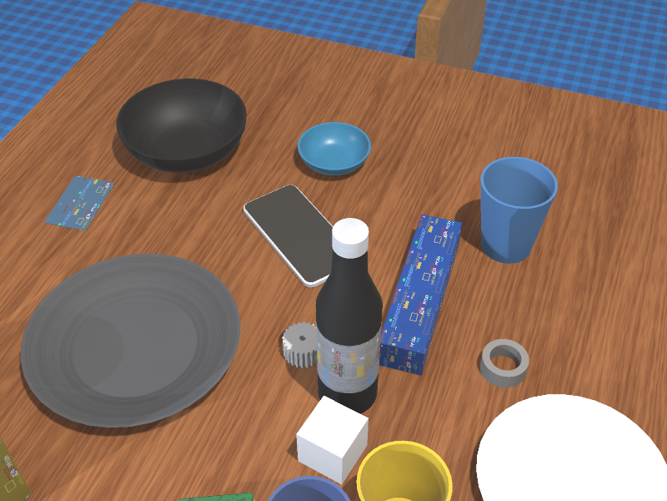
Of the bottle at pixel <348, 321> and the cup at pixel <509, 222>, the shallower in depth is the bottle.
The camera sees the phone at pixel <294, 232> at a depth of 1027 millimetres.
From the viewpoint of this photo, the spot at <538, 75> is 2499 millimetres away.
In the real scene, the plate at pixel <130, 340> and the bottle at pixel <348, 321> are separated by 282 millimetres, point to point.
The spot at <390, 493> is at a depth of 797 millimetres.
